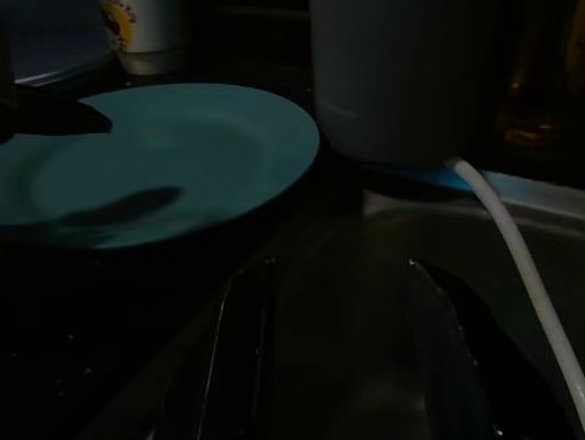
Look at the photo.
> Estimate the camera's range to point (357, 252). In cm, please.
Approximately 36.2 cm.
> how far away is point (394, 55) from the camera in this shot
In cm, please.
Approximately 29.2 cm.
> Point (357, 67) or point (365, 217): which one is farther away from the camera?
Point (365, 217).
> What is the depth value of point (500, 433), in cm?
Approximately 6.7 cm.
